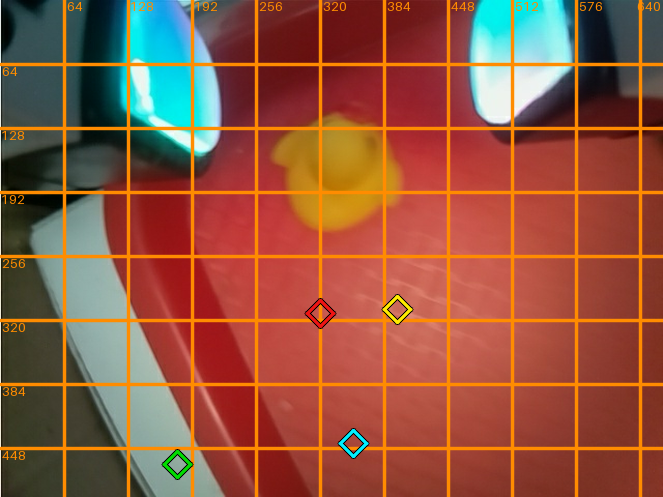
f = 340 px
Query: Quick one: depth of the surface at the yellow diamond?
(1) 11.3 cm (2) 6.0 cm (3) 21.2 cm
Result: 1
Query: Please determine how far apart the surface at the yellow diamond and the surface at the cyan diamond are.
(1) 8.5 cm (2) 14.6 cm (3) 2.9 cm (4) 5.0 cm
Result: 4
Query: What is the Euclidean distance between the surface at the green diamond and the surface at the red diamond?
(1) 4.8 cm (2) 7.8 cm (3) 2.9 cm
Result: 2
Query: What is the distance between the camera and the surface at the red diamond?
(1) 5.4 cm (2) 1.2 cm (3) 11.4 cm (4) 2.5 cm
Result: 3
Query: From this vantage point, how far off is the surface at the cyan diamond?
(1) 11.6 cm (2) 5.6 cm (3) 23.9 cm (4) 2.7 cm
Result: 1
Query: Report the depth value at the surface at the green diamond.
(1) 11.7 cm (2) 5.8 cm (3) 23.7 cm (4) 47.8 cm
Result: 1
